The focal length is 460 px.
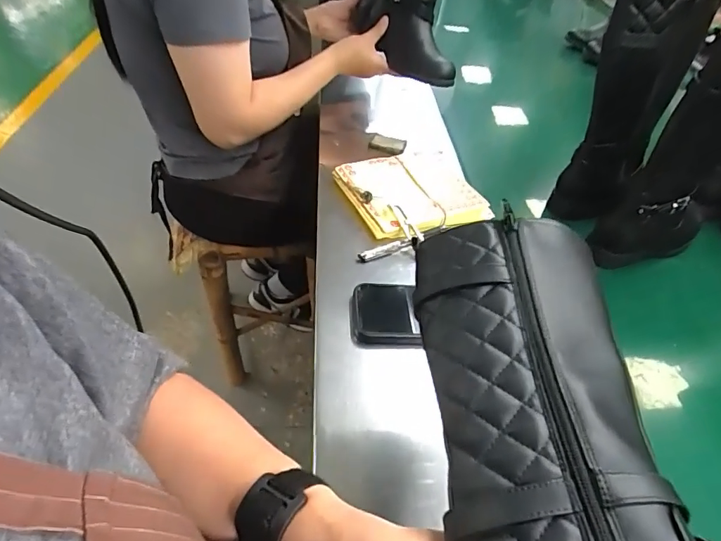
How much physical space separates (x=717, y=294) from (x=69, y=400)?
2.660 feet

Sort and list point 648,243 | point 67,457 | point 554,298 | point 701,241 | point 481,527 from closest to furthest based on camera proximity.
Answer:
point 67,457
point 481,527
point 554,298
point 648,243
point 701,241

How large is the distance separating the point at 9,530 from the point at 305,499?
0.484 ft

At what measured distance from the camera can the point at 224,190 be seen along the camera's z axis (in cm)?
84.3

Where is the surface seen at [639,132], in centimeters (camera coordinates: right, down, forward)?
(41.5, -20.6, 68.0)

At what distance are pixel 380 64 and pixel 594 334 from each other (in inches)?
26.52

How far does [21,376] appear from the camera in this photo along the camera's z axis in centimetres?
18.9

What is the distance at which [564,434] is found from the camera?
0.236 metres

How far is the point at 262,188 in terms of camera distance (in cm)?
83.5

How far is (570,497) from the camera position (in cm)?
21.5

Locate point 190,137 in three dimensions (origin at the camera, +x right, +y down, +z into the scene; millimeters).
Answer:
(-280, -218, 760)

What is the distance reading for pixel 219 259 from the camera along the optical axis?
3.129 feet

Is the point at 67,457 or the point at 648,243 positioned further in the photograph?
the point at 648,243

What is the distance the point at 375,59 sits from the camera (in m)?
0.826

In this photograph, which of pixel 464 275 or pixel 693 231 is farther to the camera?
pixel 693 231

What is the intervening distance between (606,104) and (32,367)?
0.728 m

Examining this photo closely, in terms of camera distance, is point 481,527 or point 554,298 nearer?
point 481,527

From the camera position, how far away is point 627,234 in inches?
24.91

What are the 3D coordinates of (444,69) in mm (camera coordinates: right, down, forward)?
(140, -334, 766)

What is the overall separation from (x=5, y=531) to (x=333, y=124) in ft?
3.372

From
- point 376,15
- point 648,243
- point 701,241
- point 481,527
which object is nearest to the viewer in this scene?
point 481,527

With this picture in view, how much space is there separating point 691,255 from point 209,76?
2.561 ft

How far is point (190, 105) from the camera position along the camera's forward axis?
0.699 meters
